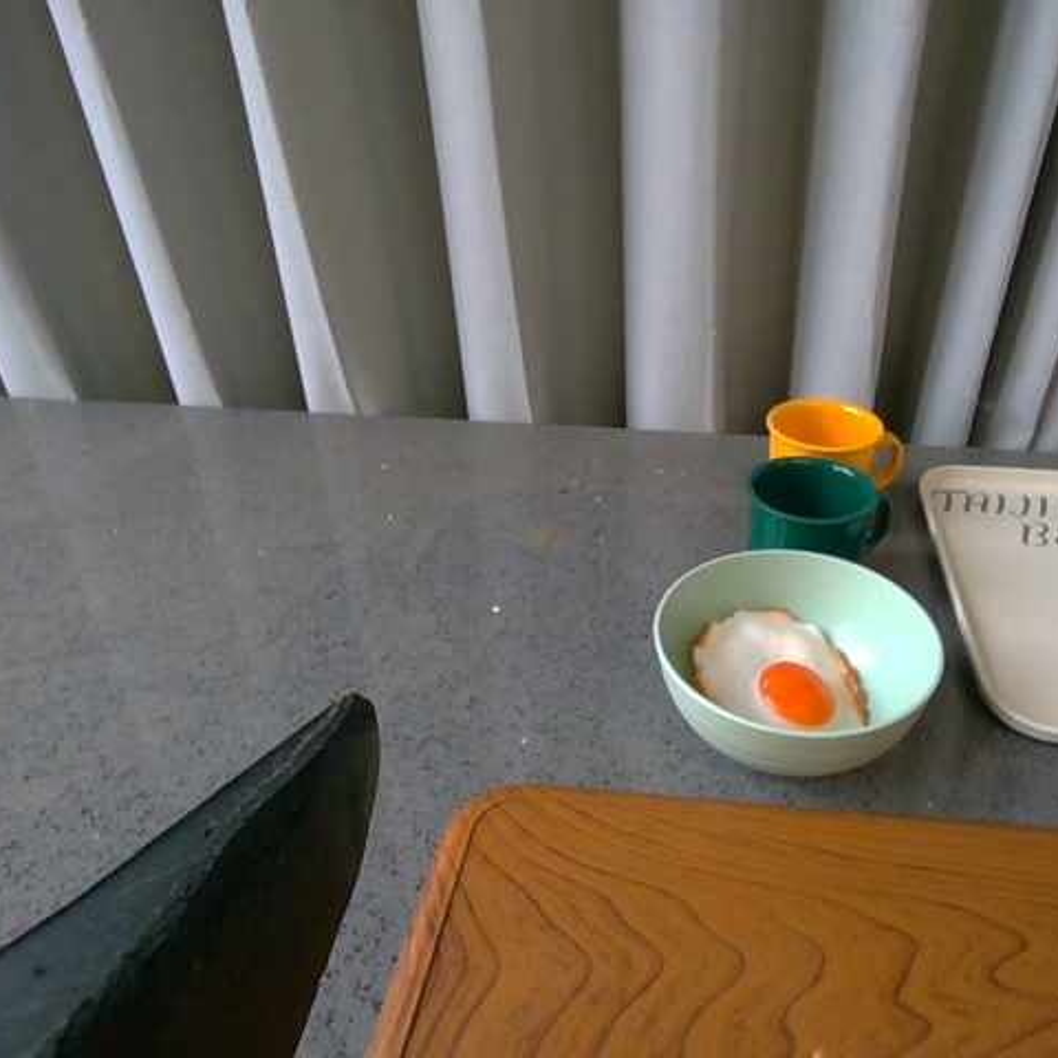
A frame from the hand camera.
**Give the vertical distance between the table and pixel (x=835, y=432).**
40 millimetres

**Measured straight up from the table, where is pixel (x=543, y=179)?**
188 millimetres

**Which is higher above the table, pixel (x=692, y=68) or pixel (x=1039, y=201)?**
pixel (x=692, y=68)

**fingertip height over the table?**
230 millimetres

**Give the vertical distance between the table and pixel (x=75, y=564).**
0 millimetres

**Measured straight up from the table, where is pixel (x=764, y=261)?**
132 millimetres

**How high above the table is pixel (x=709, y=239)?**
155 millimetres

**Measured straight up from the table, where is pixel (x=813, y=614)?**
26 millimetres

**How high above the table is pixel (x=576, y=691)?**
0 millimetres

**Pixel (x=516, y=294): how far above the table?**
113 millimetres

